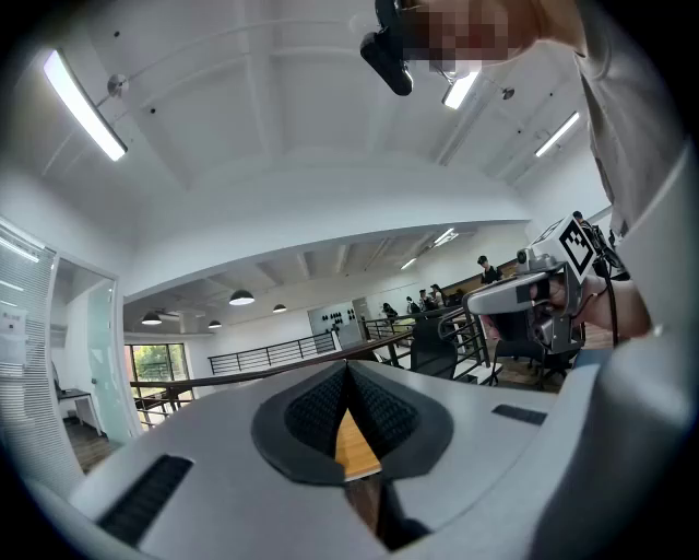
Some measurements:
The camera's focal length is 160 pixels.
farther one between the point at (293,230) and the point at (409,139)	point at (409,139)
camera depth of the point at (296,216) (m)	1.8
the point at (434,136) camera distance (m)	2.1
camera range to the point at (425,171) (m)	2.3
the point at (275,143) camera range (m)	1.8
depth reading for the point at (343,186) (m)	2.0
